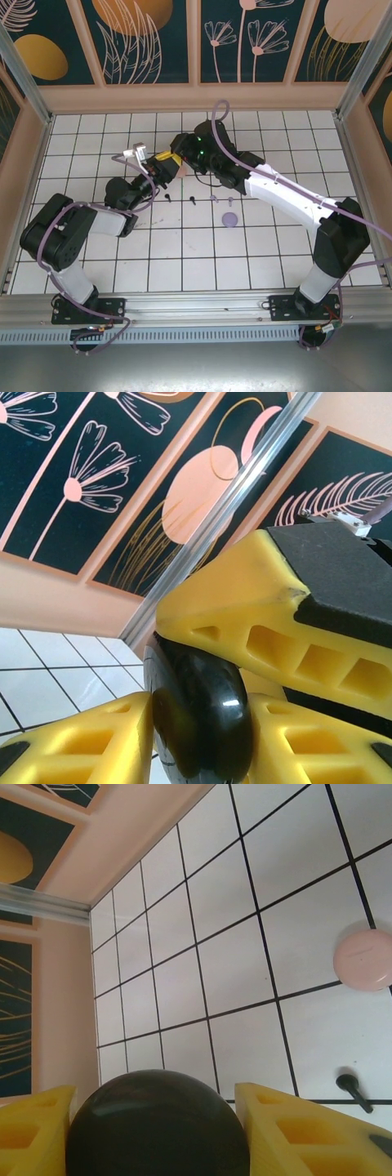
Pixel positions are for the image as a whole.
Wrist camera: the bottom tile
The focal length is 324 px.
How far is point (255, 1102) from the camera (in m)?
0.08
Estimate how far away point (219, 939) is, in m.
0.40
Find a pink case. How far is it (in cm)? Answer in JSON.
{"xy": [369, 959], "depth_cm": 24.9}
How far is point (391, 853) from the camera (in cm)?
25.8
